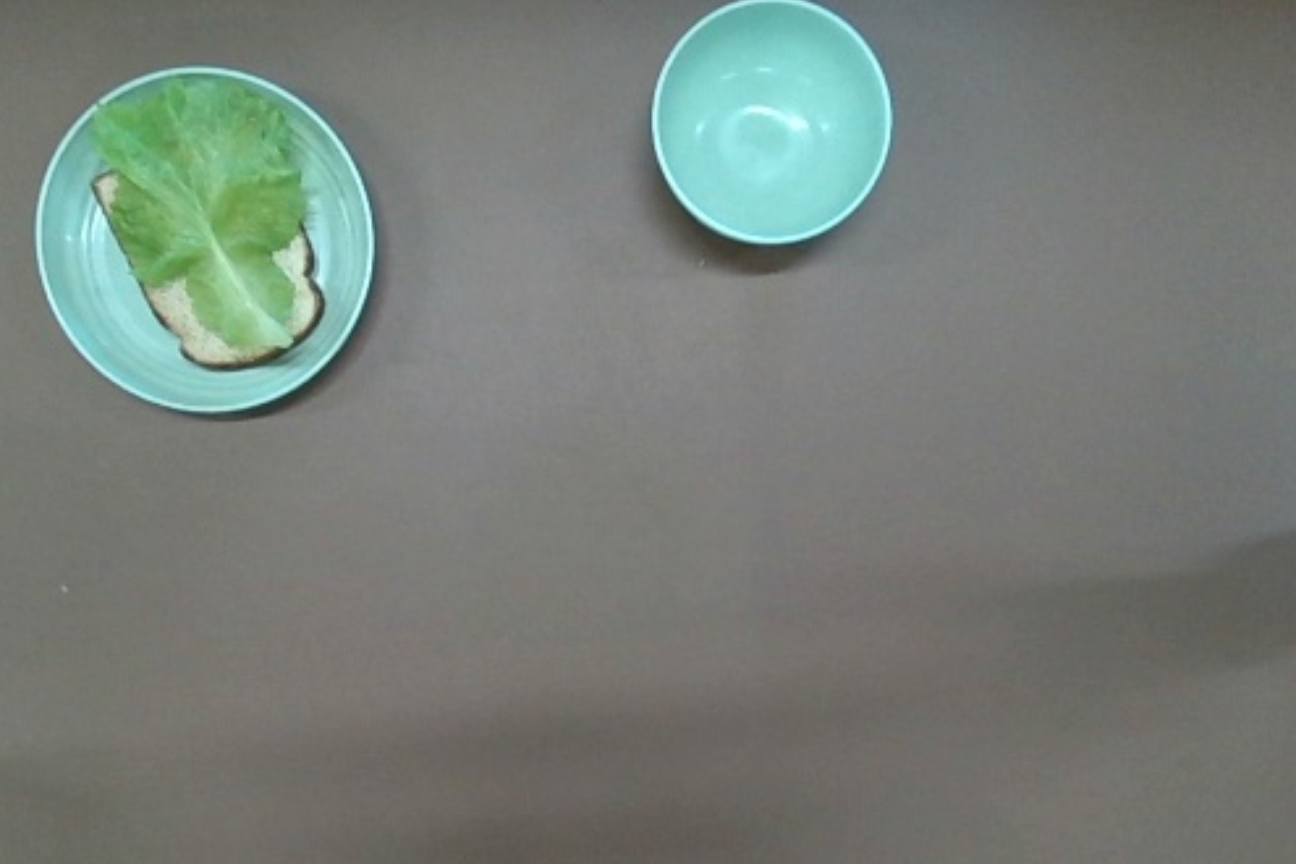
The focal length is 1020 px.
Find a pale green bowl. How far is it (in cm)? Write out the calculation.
Location: (771, 100)
Edge pixels: (653, 121), (891, 121)
Span in the image = 891 − 653 = 238 px
Real span ≈ 13.5 cm
Distance = focal length × real span / span in the image = 1020 × 13.5 / 238 = 57.9 cm
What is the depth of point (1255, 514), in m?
0.64
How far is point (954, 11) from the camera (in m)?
0.61
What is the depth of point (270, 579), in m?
0.64
